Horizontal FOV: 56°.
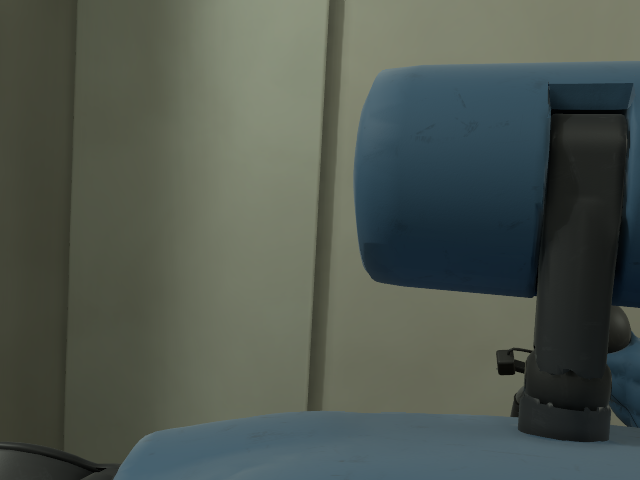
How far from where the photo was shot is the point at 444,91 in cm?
27.3

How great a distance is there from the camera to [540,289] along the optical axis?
263 mm

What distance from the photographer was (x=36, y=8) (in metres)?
1.187

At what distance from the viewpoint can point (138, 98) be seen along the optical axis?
1.142m

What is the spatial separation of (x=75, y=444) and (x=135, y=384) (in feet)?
0.560

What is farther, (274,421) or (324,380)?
(324,380)

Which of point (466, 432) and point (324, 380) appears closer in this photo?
point (466, 432)

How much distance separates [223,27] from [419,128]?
0.954 m

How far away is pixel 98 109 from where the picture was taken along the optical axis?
1.147 m

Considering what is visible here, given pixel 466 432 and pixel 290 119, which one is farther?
pixel 290 119

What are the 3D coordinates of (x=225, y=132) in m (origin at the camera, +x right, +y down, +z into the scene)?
(-0.177, -0.202, 1.138)

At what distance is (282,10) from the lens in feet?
3.678

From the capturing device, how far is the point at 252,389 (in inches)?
45.76

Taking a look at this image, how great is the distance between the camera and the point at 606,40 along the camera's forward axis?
1.141 m

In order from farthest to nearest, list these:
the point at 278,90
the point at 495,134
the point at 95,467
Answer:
1. the point at 278,90
2. the point at 95,467
3. the point at 495,134

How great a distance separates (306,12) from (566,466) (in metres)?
1.043

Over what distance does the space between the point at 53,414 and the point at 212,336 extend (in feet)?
1.252

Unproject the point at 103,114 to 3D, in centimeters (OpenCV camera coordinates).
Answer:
(-40.9, -23.7, 114.7)

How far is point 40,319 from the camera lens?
48.06 inches

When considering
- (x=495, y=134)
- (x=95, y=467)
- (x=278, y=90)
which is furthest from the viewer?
(x=278, y=90)

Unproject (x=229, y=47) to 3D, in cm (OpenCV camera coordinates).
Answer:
(-16.8, -35.8, 112.9)

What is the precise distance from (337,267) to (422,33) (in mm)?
476

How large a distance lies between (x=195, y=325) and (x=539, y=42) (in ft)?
2.774
